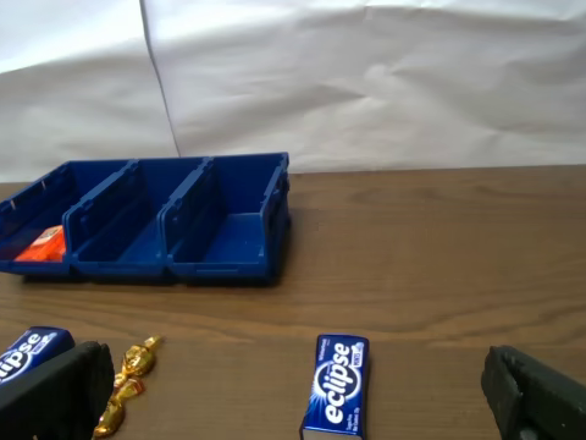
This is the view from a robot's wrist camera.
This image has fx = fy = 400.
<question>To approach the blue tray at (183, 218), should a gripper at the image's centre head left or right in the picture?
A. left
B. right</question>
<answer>A</answer>
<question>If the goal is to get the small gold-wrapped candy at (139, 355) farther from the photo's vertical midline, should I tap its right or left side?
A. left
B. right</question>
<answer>B</answer>
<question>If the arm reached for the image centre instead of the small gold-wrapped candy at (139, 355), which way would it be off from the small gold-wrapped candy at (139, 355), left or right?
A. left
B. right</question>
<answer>B</answer>
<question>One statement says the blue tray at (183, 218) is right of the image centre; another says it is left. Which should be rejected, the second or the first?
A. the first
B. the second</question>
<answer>A</answer>
